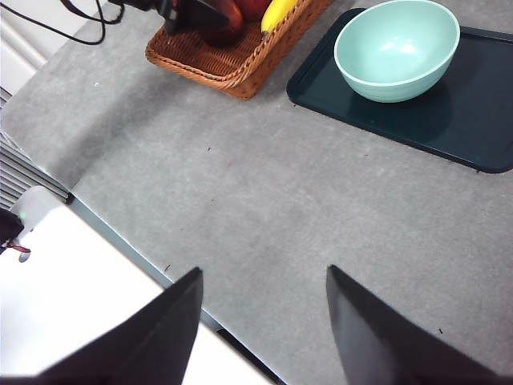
**Question:** If you ran np.fliplr on the photo, which side would the teal bowl at <396, 48> appear on, left or right?
**Answer:** left

**Question:** If the centre marker had to be moved to sit on the black tray at <460, 122>, should the marker go left or right?
**Answer:** right

